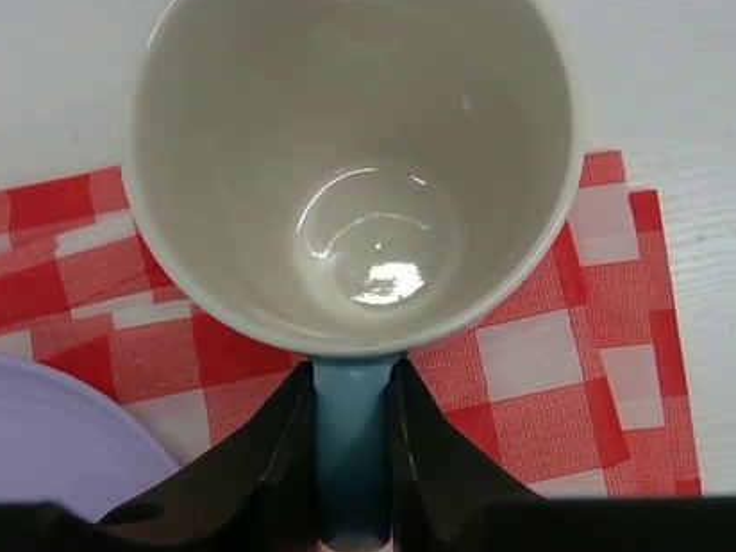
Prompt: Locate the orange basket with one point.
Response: not in frame

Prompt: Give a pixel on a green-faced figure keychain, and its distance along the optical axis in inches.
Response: not visible

Prompt: Work out how far the mug located at (352, 120) is from the camera's viewpoint. Answer in inches. Number only.
Response: 6.8

